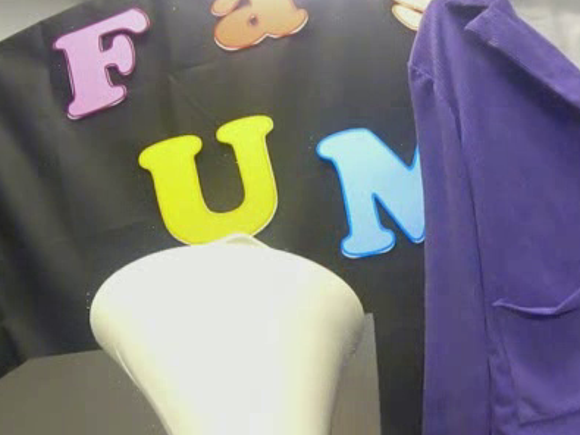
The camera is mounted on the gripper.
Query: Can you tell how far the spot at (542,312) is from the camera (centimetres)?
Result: It's about 38.5 centimetres away.
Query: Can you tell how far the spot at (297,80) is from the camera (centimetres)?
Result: It's about 104.4 centimetres away.
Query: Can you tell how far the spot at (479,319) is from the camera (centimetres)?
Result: It's about 42.4 centimetres away.
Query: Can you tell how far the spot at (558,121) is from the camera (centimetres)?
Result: It's about 40.0 centimetres away.
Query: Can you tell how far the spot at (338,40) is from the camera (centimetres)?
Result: It's about 101.8 centimetres away.
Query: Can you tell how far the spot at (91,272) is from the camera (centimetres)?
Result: It's about 105.6 centimetres away.
